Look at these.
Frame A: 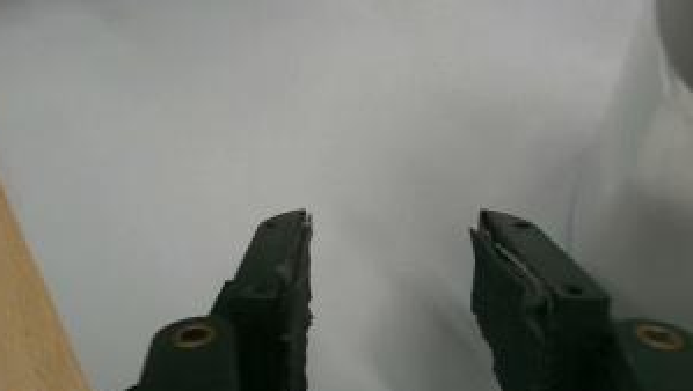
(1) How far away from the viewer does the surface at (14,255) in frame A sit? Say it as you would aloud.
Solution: one hundred sixty-six millimetres
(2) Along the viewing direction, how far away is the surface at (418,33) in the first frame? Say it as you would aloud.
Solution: one hundred ninety millimetres
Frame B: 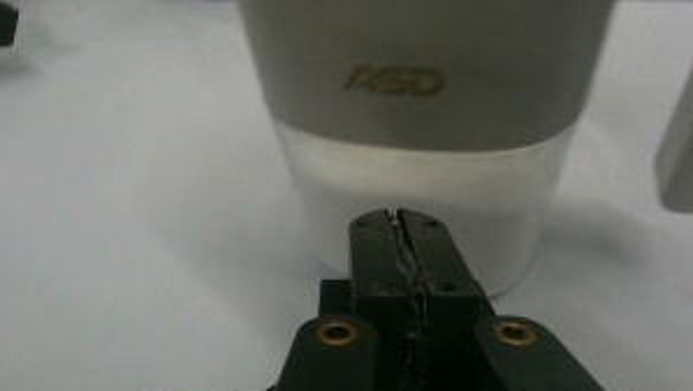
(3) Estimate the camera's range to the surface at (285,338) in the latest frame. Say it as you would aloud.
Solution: one hundred fifty-three millimetres
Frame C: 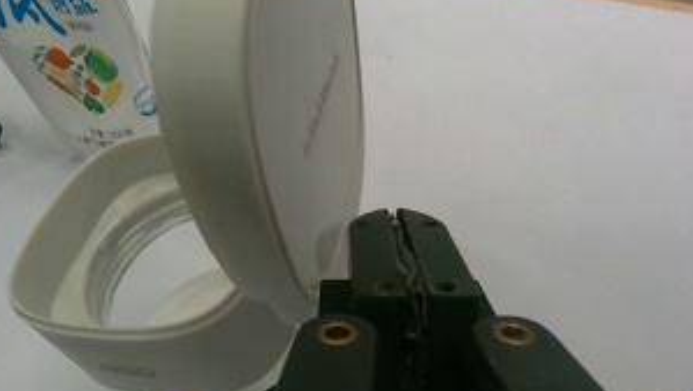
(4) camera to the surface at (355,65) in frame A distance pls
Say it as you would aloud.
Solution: one hundred eighty-six millimetres
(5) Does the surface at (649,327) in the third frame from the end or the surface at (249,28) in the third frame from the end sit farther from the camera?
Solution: the surface at (249,28) in the third frame from the end
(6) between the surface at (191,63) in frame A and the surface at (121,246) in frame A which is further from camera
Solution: the surface at (191,63) in frame A
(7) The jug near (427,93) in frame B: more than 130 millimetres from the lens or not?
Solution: no
